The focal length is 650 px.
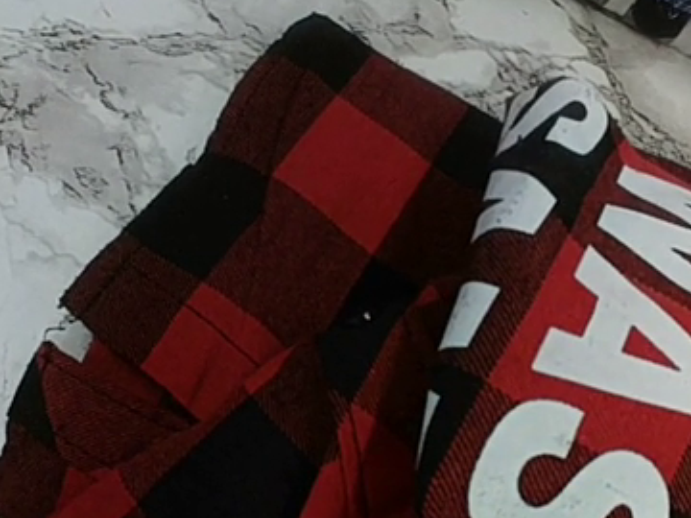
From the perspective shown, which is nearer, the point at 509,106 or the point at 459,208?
the point at 509,106

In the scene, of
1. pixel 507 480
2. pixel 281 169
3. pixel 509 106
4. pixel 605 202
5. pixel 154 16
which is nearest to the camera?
pixel 507 480

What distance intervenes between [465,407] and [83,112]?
17.4cm

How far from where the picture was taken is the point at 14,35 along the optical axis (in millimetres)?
221

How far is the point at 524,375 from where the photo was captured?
4.10 inches

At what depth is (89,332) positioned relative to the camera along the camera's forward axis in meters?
0.19

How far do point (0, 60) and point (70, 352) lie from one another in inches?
4.59

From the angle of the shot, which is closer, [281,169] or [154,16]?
[281,169]

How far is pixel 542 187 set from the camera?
0.413ft

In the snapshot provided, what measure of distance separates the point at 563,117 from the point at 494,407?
0.237 feet

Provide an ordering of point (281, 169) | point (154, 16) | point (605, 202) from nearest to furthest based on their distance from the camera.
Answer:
point (605, 202)
point (281, 169)
point (154, 16)

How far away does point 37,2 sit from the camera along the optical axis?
0.23 m

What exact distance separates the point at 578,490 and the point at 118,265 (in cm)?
14.8

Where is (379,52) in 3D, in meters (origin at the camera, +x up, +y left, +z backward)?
(0.074, -0.011, -0.226)

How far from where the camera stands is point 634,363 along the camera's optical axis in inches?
4.25

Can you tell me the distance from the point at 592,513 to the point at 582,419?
1.6 cm

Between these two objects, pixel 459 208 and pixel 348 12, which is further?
pixel 348 12

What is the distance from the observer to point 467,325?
10.9cm

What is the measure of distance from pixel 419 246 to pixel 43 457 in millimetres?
132

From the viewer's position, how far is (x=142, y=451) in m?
0.16

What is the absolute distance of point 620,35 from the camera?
0.844ft

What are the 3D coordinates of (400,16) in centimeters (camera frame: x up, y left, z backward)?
(9.5, -1.9, -24.2)

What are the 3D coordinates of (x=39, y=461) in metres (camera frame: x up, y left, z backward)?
(-0.056, 0.091, -0.170)
